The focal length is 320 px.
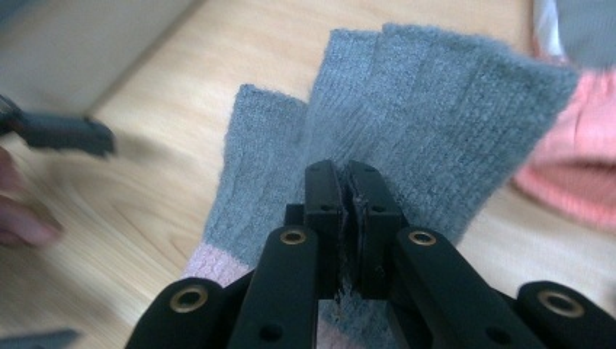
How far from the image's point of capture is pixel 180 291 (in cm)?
5.8

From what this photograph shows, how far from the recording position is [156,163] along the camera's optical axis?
0.682 feet

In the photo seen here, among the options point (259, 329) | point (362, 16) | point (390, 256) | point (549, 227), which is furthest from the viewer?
point (362, 16)

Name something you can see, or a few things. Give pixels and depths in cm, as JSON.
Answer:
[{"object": "grey fingerless glove", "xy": [407, 102], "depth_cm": 12.5}]

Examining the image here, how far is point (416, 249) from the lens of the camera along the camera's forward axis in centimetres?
6.7

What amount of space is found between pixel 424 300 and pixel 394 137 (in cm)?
7.9

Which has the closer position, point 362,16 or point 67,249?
point 67,249

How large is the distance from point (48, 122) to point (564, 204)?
26.2 cm

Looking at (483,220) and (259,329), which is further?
(483,220)

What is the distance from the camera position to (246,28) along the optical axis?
25.9 centimetres

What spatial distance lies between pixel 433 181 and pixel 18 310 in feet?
0.74

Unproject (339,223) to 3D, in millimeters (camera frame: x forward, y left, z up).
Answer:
(78, -8, -12)

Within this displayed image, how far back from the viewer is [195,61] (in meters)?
0.25

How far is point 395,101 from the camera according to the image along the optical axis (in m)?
0.13

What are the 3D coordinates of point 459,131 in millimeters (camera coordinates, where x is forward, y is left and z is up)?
(101, -49, 14)

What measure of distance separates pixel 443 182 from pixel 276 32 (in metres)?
0.20

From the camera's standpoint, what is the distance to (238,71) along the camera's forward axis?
9.34 inches

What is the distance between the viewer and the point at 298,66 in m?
0.23
